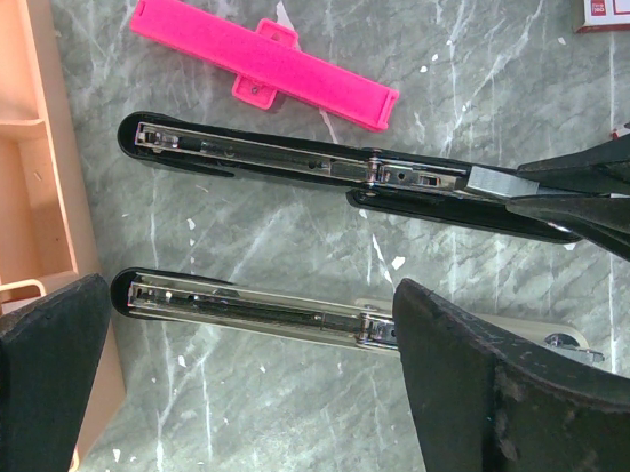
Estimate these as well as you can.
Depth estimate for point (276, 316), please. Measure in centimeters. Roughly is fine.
28
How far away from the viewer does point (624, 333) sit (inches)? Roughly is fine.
13
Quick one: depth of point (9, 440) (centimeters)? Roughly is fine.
9
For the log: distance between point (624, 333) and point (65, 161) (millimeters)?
357
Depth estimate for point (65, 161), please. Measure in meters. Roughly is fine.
0.26
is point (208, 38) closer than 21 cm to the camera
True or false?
False.
